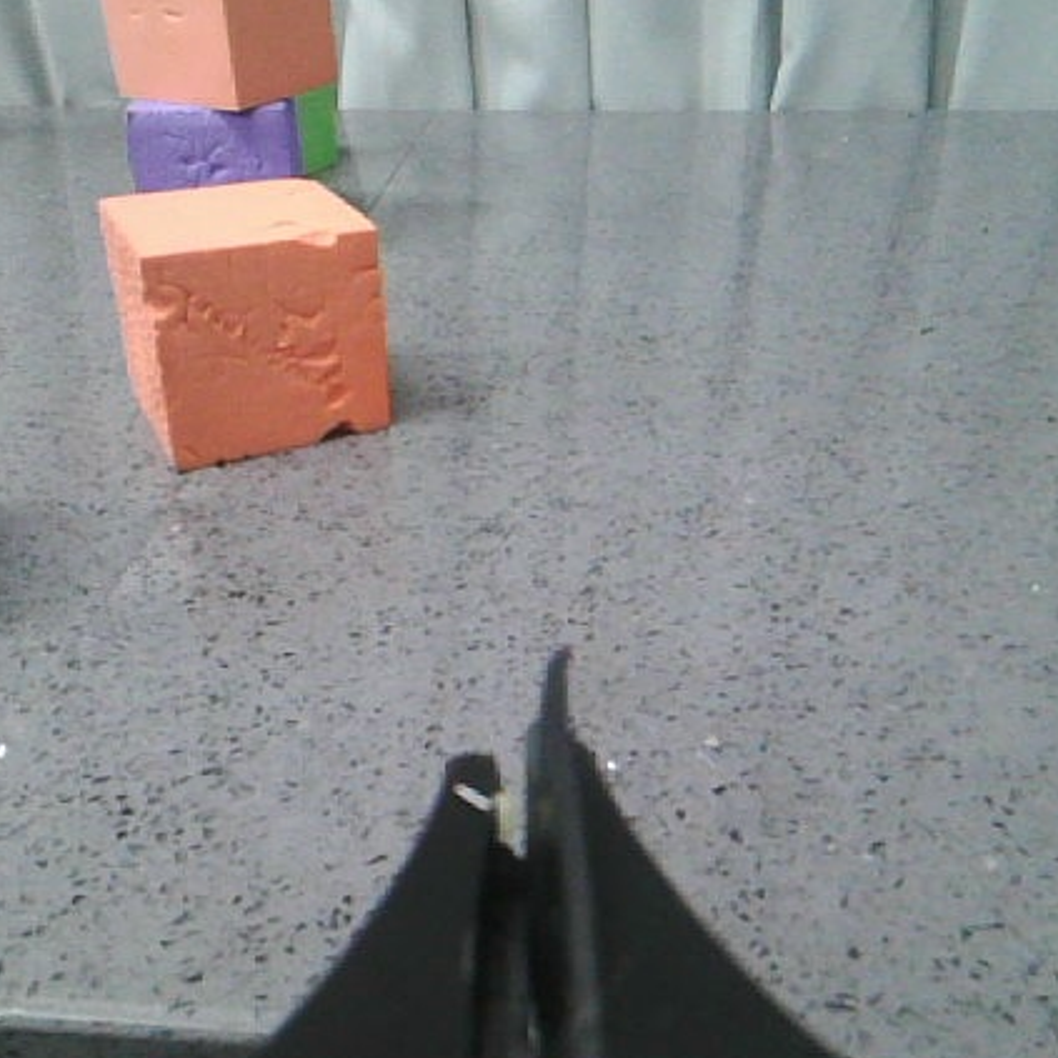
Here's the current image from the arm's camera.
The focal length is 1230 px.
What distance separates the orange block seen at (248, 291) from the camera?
Roughly 0.32 m.
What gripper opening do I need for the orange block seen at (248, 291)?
Roughly 0.07 m.
